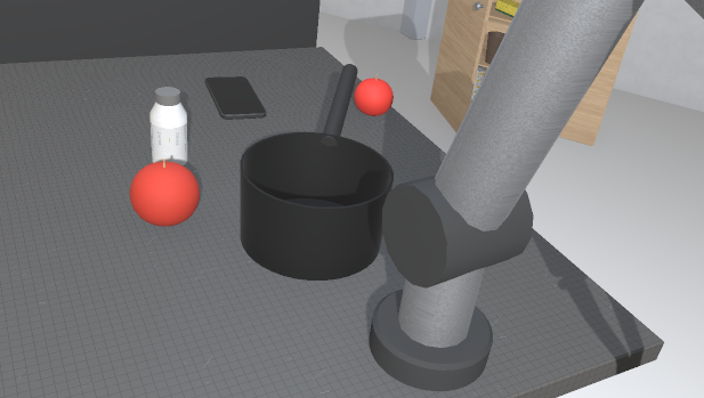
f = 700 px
Measured from the camera, pixel x=509, y=129 is 49 cm away.
Measured from the camera, the phone at x=235, y=98 is 111 cm away.
Measured from the camera, pixel x=140, y=200 is 78 cm away.
Measured from the camera, the pot at x=314, y=183 is 88 cm away.
Measured from the camera, pixel x=256, y=137 is 103 cm away.
